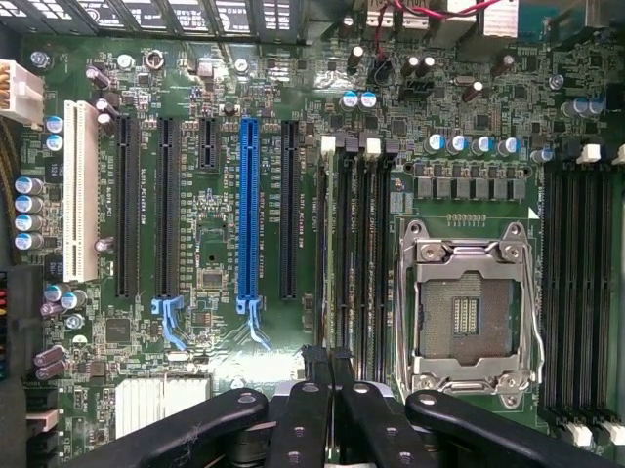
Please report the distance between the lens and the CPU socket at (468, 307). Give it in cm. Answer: That's 20.6cm.
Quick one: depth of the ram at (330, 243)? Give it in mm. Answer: 200mm, roughly.
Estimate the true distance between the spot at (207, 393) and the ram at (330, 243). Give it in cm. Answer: About 10.0cm, straight-line.
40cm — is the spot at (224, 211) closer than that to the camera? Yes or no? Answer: yes
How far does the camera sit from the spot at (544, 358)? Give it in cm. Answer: Close to 20.8cm.
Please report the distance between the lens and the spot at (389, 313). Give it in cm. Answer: Roughly 20.5cm from the viewpoint.
